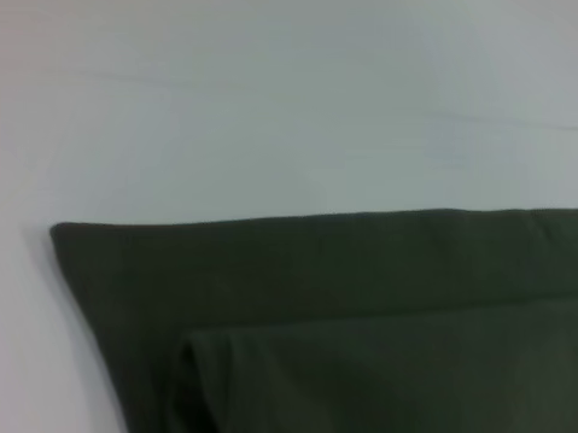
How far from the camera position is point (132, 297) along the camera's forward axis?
244 mm

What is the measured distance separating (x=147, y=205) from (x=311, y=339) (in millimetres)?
80

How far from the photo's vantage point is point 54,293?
23.6cm

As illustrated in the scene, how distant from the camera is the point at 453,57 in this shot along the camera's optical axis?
484 millimetres

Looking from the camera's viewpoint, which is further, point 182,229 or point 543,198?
point 543,198

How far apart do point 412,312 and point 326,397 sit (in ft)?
0.21

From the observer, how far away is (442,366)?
0.28 meters

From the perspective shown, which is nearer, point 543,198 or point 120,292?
point 120,292

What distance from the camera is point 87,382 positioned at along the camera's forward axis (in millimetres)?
219

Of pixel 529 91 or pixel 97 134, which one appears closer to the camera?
pixel 97 134

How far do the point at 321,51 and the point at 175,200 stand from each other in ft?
0.56

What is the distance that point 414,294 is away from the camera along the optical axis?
30.4cm

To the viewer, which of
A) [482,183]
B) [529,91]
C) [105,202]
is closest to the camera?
[105,202]

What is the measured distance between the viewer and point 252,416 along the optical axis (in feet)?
0.75

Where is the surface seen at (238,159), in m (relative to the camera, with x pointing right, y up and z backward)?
(-0.022, 0.025, -0.319)

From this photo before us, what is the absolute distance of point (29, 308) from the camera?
0.23m

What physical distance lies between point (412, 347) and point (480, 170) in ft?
0.49

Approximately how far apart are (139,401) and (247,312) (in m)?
0.05

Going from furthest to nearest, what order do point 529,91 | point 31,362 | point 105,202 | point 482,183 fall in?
point 529,91 → point 482,183 → point 105,202 → point 31,362

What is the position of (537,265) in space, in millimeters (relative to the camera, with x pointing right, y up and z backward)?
(118, -24, -356)

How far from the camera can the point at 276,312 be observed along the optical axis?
265 millimetres

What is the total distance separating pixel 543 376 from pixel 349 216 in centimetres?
10.2

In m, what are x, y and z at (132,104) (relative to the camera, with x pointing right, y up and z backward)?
(-0.067, 0.048, -0.315)
